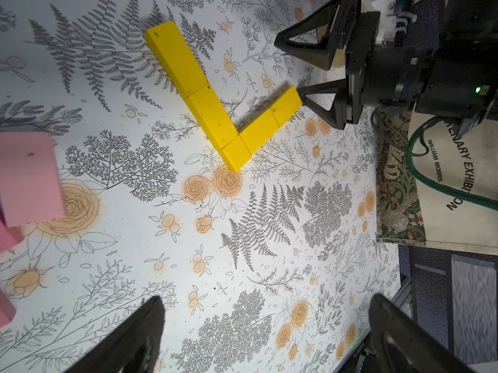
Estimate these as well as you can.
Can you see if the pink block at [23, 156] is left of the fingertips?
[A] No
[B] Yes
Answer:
B
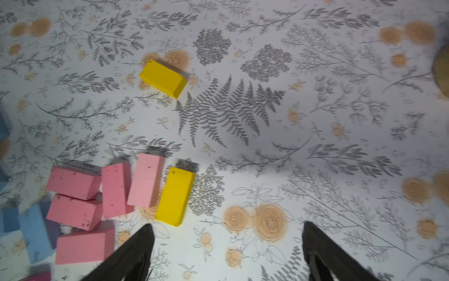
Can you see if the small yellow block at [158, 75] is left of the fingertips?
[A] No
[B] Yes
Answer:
B
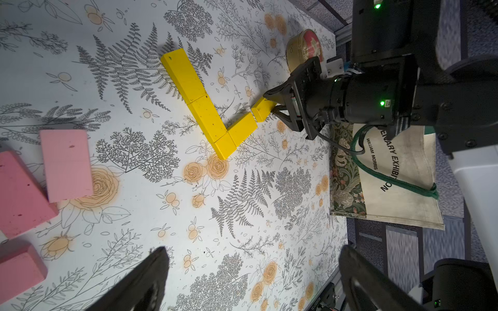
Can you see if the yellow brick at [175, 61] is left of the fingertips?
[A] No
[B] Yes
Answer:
B
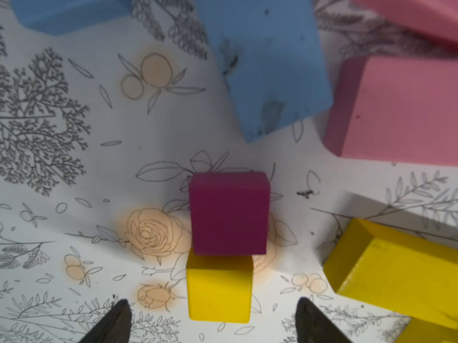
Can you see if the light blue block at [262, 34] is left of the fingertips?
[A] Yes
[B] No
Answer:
B
